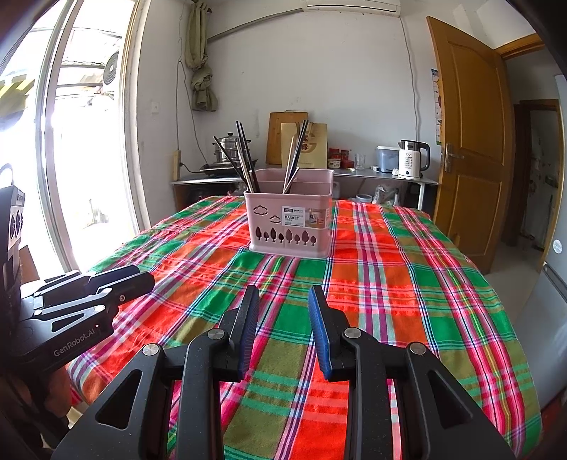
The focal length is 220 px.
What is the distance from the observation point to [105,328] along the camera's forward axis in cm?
8.8

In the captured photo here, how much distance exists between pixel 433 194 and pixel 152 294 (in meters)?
1.506

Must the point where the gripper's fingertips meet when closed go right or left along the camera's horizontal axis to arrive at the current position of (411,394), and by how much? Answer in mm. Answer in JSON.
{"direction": "right", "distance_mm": 41}

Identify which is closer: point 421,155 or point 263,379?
point 263,379

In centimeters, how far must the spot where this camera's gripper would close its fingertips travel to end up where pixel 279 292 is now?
16.3

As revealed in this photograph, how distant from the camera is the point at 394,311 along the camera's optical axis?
0.236 meters

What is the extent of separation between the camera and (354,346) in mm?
70

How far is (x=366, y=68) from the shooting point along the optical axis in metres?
1.233

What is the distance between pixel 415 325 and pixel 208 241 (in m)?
0.392

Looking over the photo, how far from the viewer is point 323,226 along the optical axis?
1.139 feet

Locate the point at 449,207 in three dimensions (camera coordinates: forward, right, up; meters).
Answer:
(1.116, 1.107, 0.201)

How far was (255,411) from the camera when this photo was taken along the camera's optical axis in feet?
0.453

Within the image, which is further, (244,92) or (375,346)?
(244,92)

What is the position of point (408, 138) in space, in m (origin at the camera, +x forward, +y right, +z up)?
(1.378, 0.991, 0.780)

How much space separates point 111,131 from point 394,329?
178.5 centimetres

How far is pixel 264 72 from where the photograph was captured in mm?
1434

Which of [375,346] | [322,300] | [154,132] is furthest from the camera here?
[154,132]

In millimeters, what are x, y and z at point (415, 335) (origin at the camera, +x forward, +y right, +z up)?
(196, 151, -111)

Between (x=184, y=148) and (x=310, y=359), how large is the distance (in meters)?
1.756

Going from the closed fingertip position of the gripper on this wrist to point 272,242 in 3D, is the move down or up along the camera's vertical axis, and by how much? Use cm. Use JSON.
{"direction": "up", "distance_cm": 2.8}

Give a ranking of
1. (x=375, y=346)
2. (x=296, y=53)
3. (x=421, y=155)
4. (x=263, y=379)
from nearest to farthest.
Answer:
(x=375, y=346) < (x=263, y=379) < (x=421, y=155) < (x=296, y=53)

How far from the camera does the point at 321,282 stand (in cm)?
30.3

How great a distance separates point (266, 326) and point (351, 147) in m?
1.624

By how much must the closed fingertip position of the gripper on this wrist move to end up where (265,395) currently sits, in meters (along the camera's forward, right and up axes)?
(0.025, -0.015, -0.101)

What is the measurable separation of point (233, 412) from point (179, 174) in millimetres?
1685

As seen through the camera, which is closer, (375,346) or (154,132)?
(375,346)

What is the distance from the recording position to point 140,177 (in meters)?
1.191
